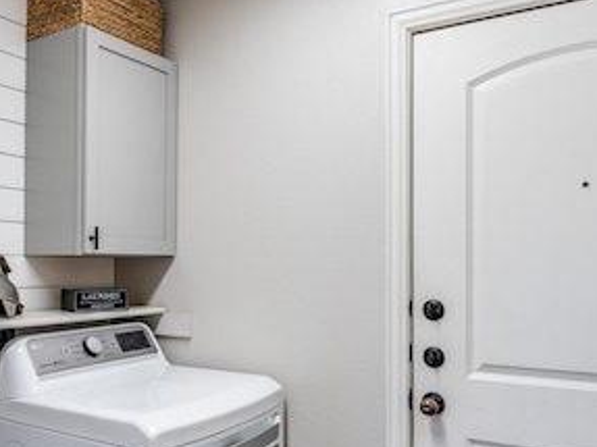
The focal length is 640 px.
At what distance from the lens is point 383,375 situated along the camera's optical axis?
2.06 meters

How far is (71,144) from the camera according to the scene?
7.06ft

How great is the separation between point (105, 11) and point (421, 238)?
1336 millimetres

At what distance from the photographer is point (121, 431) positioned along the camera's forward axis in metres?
1.55

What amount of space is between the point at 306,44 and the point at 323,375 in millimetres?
1139

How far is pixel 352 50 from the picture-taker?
2.21 m

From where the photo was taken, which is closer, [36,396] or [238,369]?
[36,396]

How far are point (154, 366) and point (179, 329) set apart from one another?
0.76ft

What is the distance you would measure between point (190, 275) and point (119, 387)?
62cm

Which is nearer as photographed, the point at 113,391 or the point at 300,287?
the point at 113,391

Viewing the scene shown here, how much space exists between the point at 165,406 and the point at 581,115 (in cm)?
139

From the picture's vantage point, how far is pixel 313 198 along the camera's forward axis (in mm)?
2231

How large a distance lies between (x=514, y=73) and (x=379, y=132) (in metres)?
0.42

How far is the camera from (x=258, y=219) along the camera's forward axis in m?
2.33

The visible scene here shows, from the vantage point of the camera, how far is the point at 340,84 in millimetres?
2223

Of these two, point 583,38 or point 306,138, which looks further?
point 306,138

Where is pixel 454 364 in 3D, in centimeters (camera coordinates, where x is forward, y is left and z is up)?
(199, -47, -44)

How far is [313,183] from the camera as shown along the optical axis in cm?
224

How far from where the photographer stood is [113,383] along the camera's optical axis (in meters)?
2.02

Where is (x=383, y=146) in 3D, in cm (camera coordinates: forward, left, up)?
(212, -26, 24)

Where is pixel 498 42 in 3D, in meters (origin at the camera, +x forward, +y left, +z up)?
(2.01, -0.57, 0.52)
